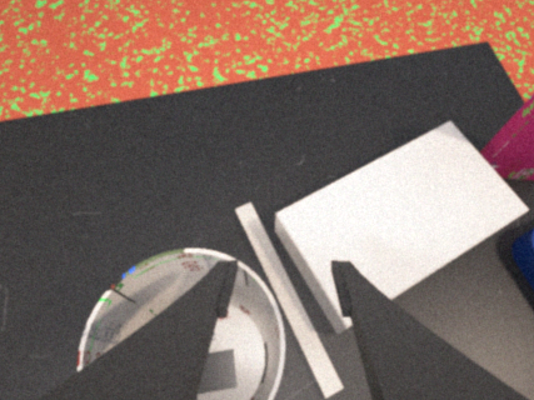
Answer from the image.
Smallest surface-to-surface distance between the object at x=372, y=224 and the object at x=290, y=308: 5 millimeters
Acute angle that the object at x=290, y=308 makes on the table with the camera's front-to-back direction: 26°
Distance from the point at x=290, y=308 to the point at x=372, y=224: 57 millimeters
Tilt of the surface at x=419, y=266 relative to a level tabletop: 0°
